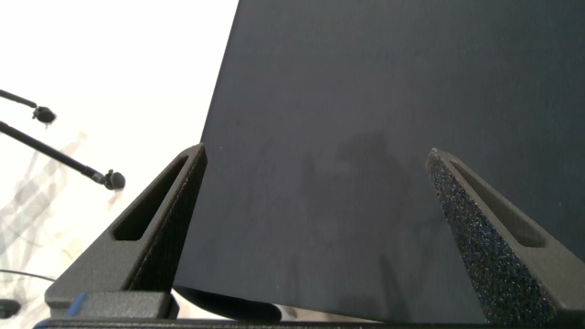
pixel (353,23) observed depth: 45 cm.
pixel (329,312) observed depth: 32 cm.
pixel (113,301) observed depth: 6 cm.
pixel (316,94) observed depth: 42 cm.
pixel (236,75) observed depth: 47 cm.
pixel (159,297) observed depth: 6 cm.
